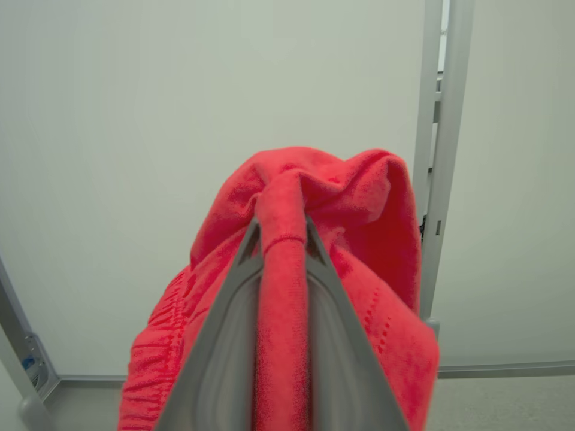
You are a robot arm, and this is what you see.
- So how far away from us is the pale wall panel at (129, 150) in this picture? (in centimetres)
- Approx. 57.3 centimetres.
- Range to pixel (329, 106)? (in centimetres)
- Approx. 54.2 centimetres.
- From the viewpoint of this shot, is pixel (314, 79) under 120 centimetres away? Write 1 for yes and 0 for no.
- 1
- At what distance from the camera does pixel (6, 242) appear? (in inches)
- Approx. 25.7 inches.
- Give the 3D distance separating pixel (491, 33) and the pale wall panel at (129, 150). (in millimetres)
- Approx. 707 millimetres.
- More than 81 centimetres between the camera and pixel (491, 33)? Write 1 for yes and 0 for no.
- 0
